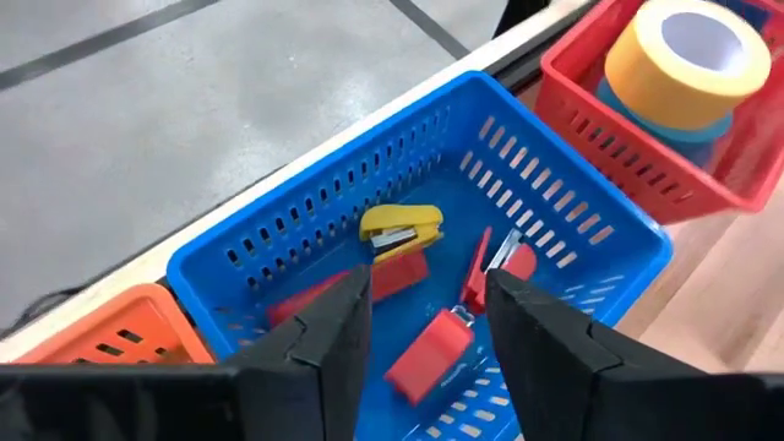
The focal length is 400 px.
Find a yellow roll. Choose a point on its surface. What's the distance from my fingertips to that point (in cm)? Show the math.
Where the fingertips would meet: pixel (431, 294), depth ~ 11.0 cm
Yellow roll: pixel (680, 61), depth ~ 16.5 cm
Forward = object depth - fingertip depth = 16.5 - 11.0 = 5.5 cm
Right of the fingertips ~ 11.0 cm
Down from the fingertips ~ -8.8 cm
Total distance = sqrt(forward**2 + right**2 + down**2) = sqrt(5.5**2 + 11.0**2 + (-8.8)**2) = 15.1 cm
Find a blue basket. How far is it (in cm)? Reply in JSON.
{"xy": [576, 214], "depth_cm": 17.3}
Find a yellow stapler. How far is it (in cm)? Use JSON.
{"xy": [402, 229], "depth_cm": 17.9}
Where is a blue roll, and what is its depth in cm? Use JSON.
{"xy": [698, 141], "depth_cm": 18.4}
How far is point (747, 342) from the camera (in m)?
0.192
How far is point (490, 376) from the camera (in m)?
0.159
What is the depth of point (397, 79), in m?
1.203
